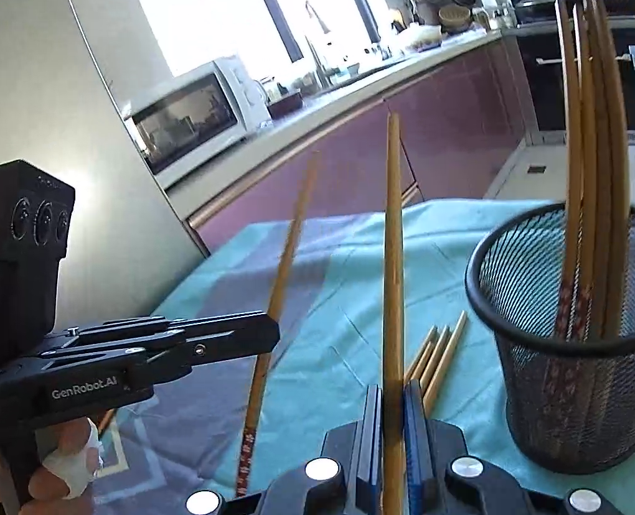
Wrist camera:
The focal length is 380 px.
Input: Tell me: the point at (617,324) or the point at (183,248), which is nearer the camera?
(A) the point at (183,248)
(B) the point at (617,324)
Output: (B) the point at (617,324)
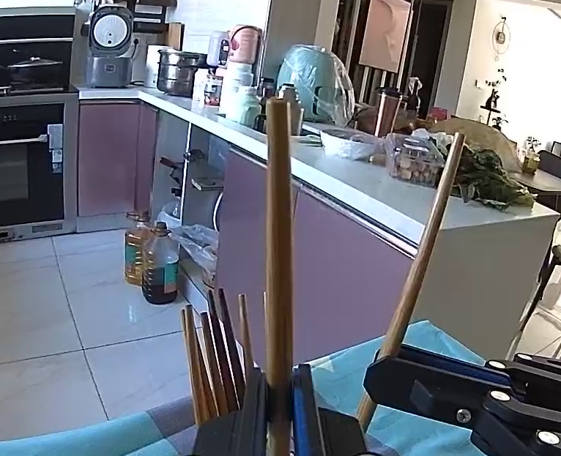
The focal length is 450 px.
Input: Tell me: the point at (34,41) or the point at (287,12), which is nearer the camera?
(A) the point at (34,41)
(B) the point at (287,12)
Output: (B) the point at (287,12)
